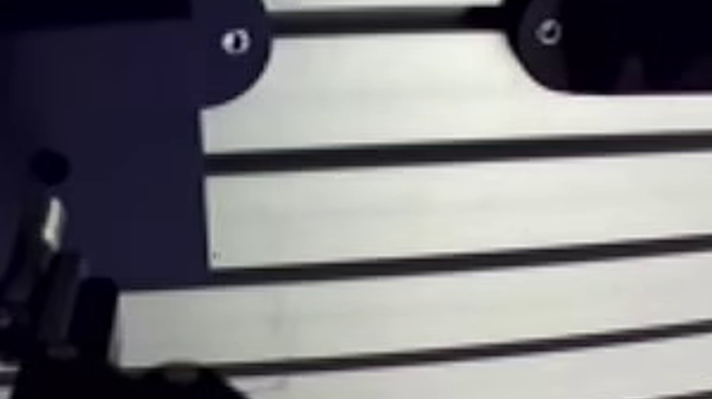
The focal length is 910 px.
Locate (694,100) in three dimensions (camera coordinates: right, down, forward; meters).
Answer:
(0.125, -0.035, 0.316)

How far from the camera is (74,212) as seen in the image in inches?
8.54

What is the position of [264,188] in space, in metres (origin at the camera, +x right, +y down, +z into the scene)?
(-0.031, -0.004, 0.307)

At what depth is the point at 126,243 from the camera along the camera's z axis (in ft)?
0.733

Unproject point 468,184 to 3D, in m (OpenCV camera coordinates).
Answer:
(0.040, -0.005, 0.320)

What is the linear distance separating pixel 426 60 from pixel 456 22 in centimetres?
1.6

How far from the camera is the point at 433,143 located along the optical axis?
31.4cm

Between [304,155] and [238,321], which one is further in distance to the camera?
[238,321]

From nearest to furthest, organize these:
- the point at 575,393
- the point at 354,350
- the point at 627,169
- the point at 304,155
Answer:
1. the point at 304,155
2. the point at 627,169
3. the point at 354,350
4. the point at 575,393

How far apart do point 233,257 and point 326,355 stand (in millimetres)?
65

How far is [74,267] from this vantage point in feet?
0.545

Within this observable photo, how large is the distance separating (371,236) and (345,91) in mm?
61

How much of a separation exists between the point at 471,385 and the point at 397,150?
0.411ft

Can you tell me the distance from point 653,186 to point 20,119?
235mm

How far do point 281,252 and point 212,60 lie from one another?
3.46 inches

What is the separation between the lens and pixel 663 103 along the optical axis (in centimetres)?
31.4

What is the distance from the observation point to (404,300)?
1.146 feet

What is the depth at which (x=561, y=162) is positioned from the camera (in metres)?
0.321

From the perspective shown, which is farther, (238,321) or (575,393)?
(575,393)

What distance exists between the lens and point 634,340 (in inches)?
15.32

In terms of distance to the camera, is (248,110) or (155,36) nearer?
(155,36)

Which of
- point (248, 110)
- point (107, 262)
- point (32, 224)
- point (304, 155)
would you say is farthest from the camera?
point (304, 155)

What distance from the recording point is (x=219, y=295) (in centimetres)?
33.3
